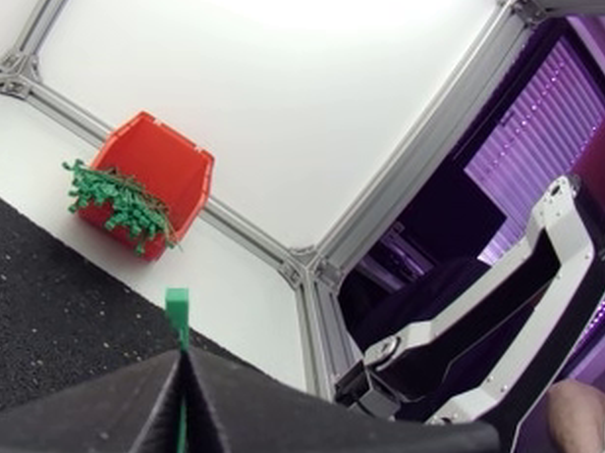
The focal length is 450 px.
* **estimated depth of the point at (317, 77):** 31.2 inches
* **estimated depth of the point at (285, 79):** 31.0 inches
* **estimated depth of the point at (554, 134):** 108.0 inches
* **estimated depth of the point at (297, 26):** 29.7 inches
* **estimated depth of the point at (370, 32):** 30.4 inches
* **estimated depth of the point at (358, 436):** 1.8 inches
